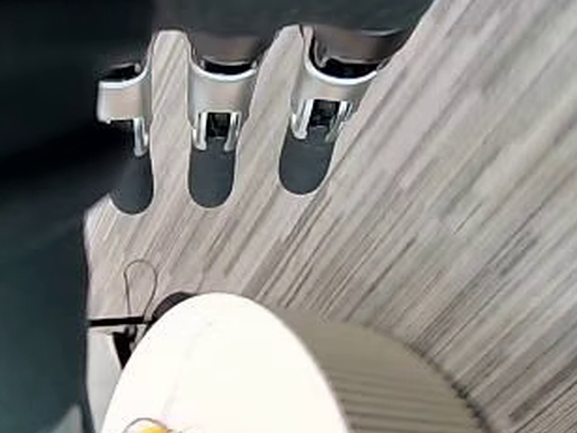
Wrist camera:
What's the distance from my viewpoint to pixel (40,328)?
About 0.063 m.
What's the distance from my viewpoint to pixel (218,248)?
About 1.206 m.
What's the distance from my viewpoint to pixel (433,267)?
About 0.795 m.
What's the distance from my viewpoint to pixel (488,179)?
About 0.770 m.
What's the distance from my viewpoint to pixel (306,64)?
About 0.140 m.
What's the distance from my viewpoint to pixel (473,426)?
About 0.685 m.
